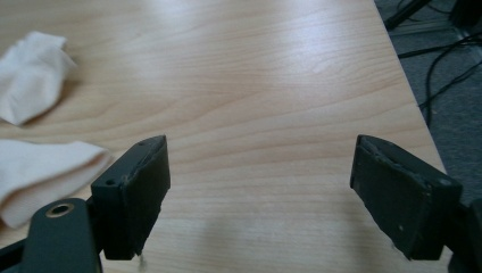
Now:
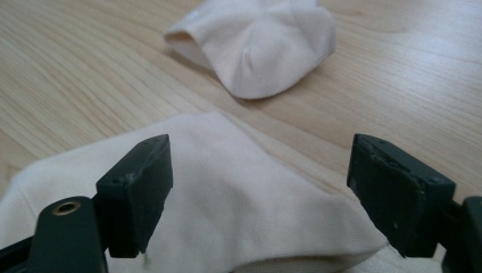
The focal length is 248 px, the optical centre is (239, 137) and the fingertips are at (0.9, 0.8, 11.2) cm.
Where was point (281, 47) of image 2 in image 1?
[38, 80]
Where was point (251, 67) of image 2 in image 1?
[16, 100]
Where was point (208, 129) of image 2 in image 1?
out of view
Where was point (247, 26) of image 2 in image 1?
[13, 78]
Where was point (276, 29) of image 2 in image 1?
[32, 70]
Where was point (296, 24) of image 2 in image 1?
[43, 62]
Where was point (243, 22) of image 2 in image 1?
[9, 77]
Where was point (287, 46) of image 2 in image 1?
[43, 78]
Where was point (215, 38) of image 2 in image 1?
out of view
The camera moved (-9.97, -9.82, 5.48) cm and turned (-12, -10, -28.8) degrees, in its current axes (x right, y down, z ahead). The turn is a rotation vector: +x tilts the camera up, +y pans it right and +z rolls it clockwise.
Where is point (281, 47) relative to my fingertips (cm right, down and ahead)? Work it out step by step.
Match in image 1: (38, 80)
Lens distortion: small
Corrected for the turn = (38, 80) rotated by (12, 10, 28.8) degrees = (146, -49)
Parallax in x = 146 - 281 = -135 px
Pixels from centre = 146 - 239 = -93 px
Depth = (focal length * move right - pixels from centre * move ahead) / parallax = (248 * (-9.97) - (-93) * 5.48) / (-135) = (-2472.56 - (-509.64)) / (-135) = -1962.92 / (-135) = 14.5 cm
Right of the camera = (x - centre x) * depth / focal length = (281 - 239) * 14.5 / 248 = 2.5 cm
Down from the camera = (y - centre y) * depth / focal length = (47 - 137) * 14.5 / 248 = -5.3 cm
From the fingertips = (right, down, depth) - fingertips = (2.5, -5.3, 14.5) - (0.9, 0.8, 11.2) = (1.6, -6.1, 3.3) cm
Would closing now pinch that exact spot? no
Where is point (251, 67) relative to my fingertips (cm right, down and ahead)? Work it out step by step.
Match in image 1: (16, 100)
Lens distortion: small
Corrected for the turn = (16, 100) rotated by (12, 10, 28.8) degrees = (121, -38)
Parallax in x = 121 - 251 = -130 px
Pixels from centre = 121 - 239 = -118 px
Depth = (focal length * move right - pixels from centre * move ahead) / parallax = (248 * (-9.97) - (-118) * 5.48) / (-130) = (-2472.56 - (-646.64)) / (-130) = -1825.92 / (-130) = 14.0 cm
Right of the camera = (x - centre x) * depth / focal length = (251 - 239) * 14.0 / 248 = 0.7 cm
Down from the camera = (y - centre y) * depth / focal length = (67 - 137) * 14.0 / 248 = -4.0 cm
From the fingertips = (right, down, depth) - fingertips = (0.7, -4.0, 14.0) - (0.9, 0.8, 11.2) = (-0.2, -4.8, 2.8) cm
Would closing now pinch that exact spot? no
